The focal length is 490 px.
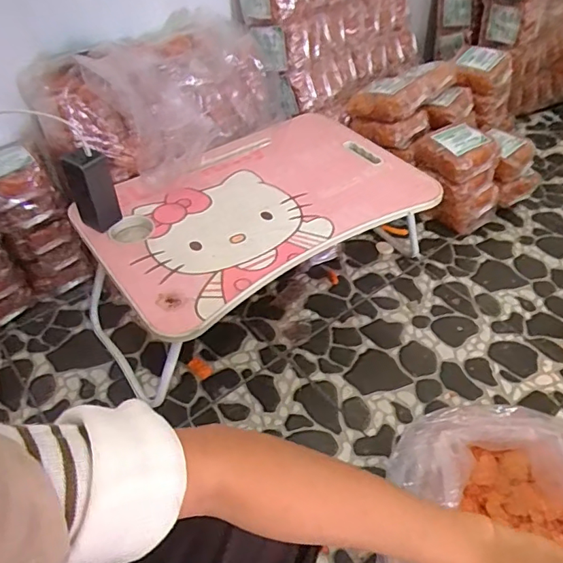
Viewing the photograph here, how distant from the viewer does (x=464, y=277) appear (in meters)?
1.066

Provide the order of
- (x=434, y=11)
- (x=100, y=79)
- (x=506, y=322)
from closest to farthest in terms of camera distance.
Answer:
1. (x=100, y=79)
2. (x=506, y=322)
3. (x=434, y=11)

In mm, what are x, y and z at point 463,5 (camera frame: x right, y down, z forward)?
(507, -768, 1376)

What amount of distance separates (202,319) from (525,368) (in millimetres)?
619

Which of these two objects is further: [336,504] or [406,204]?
[406,204]

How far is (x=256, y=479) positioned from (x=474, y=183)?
2.963 ft

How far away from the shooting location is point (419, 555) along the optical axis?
346 mm

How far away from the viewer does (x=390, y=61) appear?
121.6 cm

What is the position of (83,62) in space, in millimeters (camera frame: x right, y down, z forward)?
(-291, -322, 727)

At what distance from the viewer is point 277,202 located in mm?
855

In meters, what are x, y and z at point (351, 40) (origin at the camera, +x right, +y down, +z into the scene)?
(0.161, -0.552, 1.132)

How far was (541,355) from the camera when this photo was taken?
3.055ft

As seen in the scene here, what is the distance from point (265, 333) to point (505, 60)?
2.769 feet

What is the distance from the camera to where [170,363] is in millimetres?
771

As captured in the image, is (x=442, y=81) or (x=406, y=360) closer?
(x=406, y=360)

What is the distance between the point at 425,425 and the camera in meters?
0.612

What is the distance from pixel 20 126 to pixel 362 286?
27.59 inches

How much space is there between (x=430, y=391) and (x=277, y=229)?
1.305 ft

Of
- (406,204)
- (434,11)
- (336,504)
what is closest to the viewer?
(336,504)

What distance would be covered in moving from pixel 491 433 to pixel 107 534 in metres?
0.467

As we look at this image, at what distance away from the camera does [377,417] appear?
847 mm

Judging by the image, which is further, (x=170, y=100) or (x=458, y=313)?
(x=458, y=313)

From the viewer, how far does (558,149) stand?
1.397 metres
